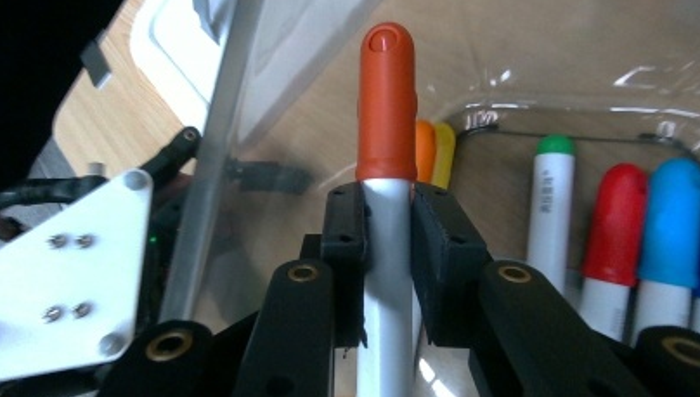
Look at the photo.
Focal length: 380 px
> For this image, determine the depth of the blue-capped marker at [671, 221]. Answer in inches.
5.4 inches
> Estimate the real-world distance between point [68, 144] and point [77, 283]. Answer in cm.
29.0 centimeters
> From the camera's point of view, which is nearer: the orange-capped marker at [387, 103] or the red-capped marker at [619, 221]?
The orange-capped marker
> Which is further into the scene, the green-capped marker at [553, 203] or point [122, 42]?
Point [122, 42]
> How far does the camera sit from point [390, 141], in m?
0.108 meters
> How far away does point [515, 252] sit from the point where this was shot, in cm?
17.6 centimeters
